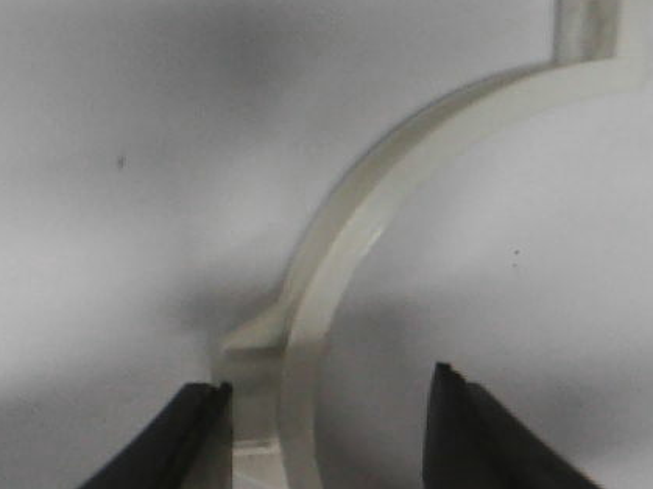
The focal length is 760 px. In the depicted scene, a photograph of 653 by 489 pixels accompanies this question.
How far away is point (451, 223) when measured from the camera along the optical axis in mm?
146

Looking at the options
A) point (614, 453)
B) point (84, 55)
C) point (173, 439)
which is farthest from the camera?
point (614, 453)

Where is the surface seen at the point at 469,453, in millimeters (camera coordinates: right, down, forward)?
(20, 29, 105)

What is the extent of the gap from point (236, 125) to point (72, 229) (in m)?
0.036

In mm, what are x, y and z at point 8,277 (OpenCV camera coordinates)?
(-58, 6, 141)

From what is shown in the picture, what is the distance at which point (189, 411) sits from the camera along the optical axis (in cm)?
11.2

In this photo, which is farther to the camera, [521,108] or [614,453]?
[614,453]

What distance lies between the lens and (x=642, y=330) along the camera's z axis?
0.156 metres

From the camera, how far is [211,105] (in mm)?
144

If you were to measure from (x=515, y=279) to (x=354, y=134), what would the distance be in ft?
0.139

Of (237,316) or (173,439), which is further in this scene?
(237,316)

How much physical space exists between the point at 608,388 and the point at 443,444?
5.4 centimetres

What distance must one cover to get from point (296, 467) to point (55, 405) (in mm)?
48

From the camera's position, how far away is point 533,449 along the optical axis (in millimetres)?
98

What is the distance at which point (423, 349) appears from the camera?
0.150 m

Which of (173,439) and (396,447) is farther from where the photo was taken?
(396,447)

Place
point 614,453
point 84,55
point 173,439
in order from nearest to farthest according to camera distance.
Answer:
point 173,439 < point 84,55 < point 614,453

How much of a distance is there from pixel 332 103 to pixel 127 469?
83 mm

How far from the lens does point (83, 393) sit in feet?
0.481

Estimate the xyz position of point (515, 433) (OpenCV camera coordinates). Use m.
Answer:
(0.025, 0.025, 0.102)

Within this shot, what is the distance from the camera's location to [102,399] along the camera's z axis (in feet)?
0.484

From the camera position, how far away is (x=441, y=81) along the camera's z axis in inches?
6.02

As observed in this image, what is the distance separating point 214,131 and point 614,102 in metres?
0.077
